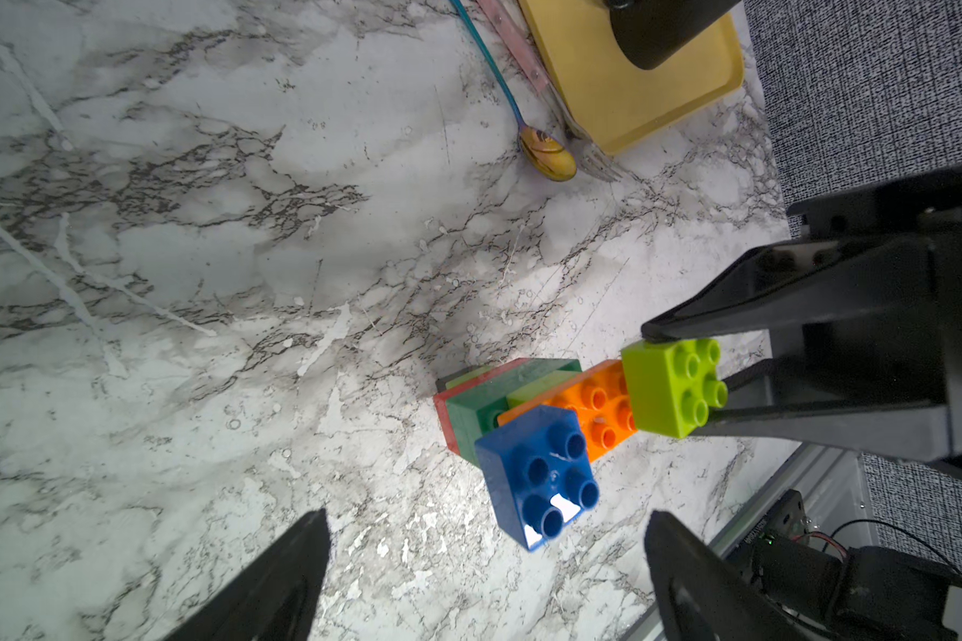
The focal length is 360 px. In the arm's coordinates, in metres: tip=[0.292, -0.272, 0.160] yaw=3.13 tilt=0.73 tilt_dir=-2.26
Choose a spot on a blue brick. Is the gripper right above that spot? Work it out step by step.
Blue brick: pixel (532, 458)
Going straight down, the gripper lands at: (366, 431)
Gap right in the picture: about 0.021 m
Gap up in the picture: about 0.013 m (as if seen from straight overhead; perspective puts the point's pixel below the landing spot)
Picture right, in the arm's axes = (cos(yaw), sin(yaw)) = (cos(3.13), sin(3.13)) = (-1.000, 0.012)
Picture up, in the arm's axes = (-sin(yaw), cos(yaw)) = (-0.012, -1.000)
Move = gap right * picture right + gap up * picture up = 0.021 * (-1.000, 0.012) + 0.013 * (-0.012, -1.000) = (-0.021, -0.013) m
Goal = tip + move = (0.292, -0.272) + (-0.021, -0.013) = (0.271, -0.285) m
Distance to move = sqrt((-0.021)^2 + (-0.013)^2) = 0.025 m
Lined up (within 0.02 m)? 0.025 >= 0.02, so no
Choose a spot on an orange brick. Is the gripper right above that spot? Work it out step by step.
Orange brick: pixel (594, 392)
Going straight down, the gripper lands at: (366, 431)
Gap right in the picture: about 0.062 m
Gap up in the picture: about 0.029 m
Picture right, in the arm's axes = (cos(yaw), sin(yaw)) = (cos(3.13), sin(3.13)) = (-1.000, 0.012)
Picture up, in the arm's axes = (-sin(yaw), cos(yaw)) = (-0.012, -1.000)
Move = gap right * picture right + gap up * picture up = 0.062 * (-1.000, 0.012) + 0.029 * (-0.012, -1.000) = (-0.062, -0.028) m
Goal = tip + move = (0.292, -0.272) + (-0.062, -0.028) = (0.230, -0.300) m
Distance to move = sqrt((-0.062)^2 + (-0.028)^2) = 0.068 m
Lined up (within 0.02 m)? 0.068 >= 0.02, so no
